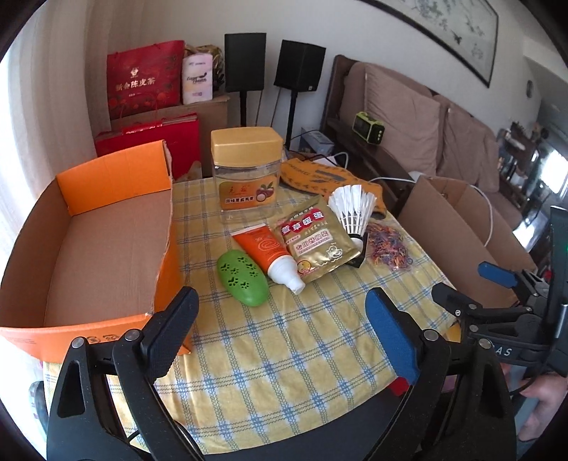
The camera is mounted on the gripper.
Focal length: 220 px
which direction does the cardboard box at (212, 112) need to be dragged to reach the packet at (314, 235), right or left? right
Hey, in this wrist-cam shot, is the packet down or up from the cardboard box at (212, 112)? down
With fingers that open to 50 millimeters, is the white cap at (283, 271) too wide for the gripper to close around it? No
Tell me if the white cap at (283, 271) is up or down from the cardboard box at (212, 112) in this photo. down
